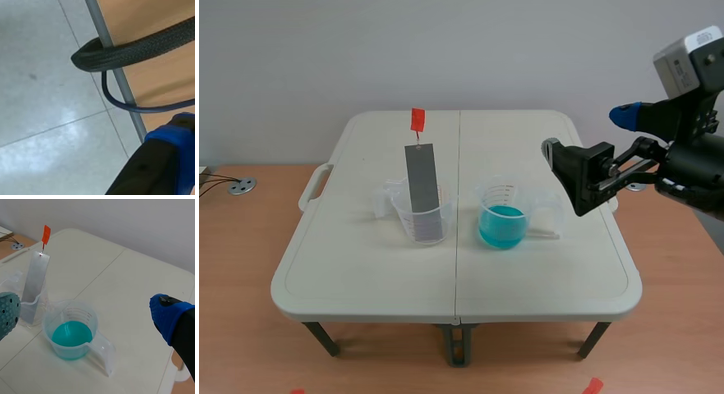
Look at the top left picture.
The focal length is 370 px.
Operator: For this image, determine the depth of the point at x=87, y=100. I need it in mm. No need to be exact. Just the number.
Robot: 1060
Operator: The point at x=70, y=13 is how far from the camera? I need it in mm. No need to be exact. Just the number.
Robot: 974
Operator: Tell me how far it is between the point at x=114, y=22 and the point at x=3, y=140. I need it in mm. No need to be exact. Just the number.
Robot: 913
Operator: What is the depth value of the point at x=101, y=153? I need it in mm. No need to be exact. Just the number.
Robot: 1124
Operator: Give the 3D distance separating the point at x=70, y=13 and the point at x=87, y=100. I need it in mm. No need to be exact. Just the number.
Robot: 239
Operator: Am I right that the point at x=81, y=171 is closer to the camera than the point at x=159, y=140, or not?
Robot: No
